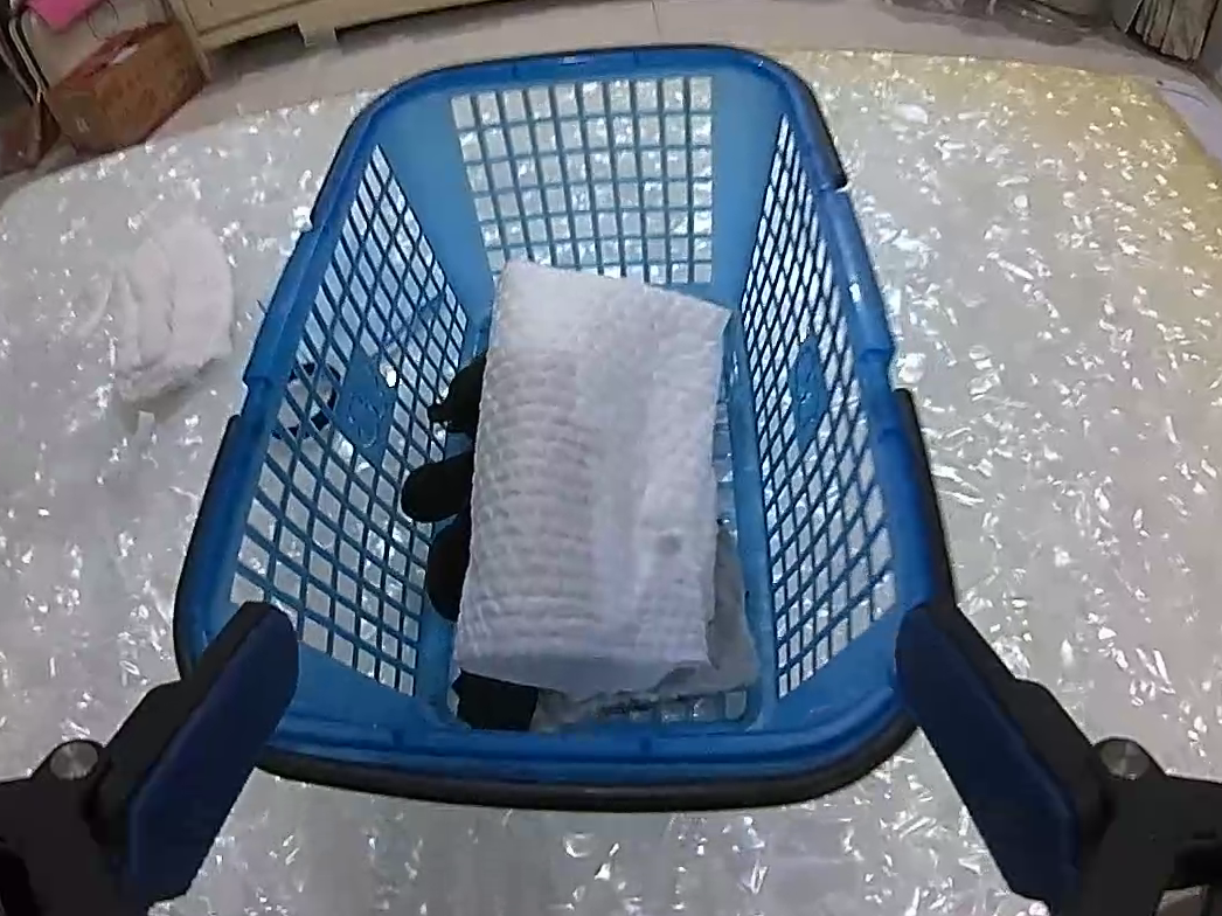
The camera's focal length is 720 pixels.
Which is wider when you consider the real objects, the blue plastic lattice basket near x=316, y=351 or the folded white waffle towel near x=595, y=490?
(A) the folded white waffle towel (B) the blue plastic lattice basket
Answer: (B) the blue plastic lattice basket
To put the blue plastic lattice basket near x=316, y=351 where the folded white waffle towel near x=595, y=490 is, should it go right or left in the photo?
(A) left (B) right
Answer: (B) right
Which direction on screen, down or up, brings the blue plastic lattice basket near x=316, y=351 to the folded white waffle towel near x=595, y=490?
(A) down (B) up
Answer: (A) down
